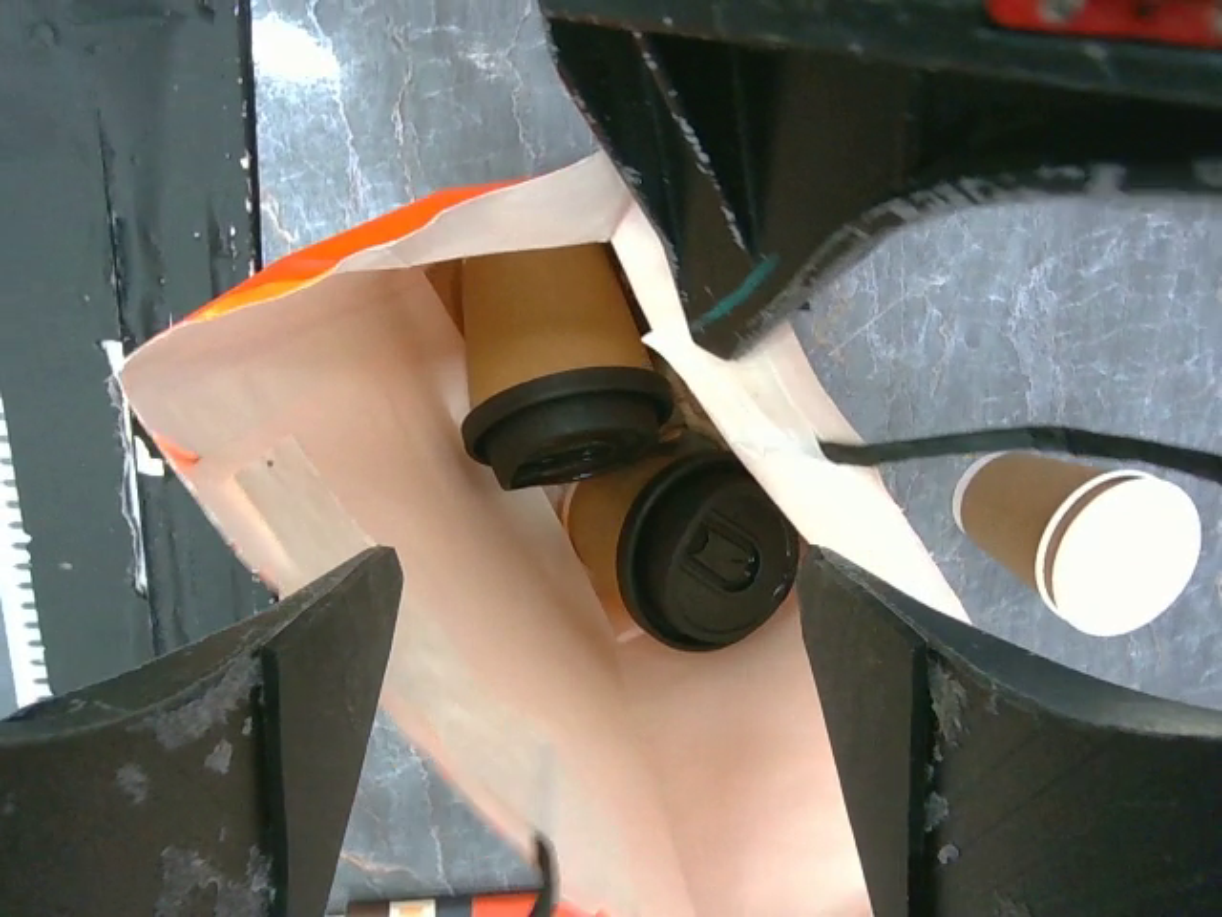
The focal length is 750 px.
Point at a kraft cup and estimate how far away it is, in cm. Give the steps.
Pixel: (569, 402)
Opposite edges: (469, 375), (645, 354)
Apparent size = √((645 - 469)² + (375 - 354)²) = 177 px
True size ≈ 7.0 cm
Distance from the camera = focal length × true size / apparent size = 750 × 7.0 / 177 = 29.7 cm
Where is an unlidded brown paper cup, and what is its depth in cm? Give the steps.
Pixel: (1104, 543)
Opposite edges: (1028, 584), (1127, 470)
Apparent size = √((1127 - 1028)² + (584 - 470)²) = 151 px
True size ≈ 7.6 cm
Distance from the camera = focal length × true size / apparent size = 750 × 7.6 / 151 = 37.7 cm
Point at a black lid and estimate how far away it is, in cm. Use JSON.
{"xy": [711, 549], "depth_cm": 30.6}
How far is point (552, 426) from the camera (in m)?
0.28
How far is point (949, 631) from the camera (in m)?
0.10
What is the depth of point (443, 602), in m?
0.23
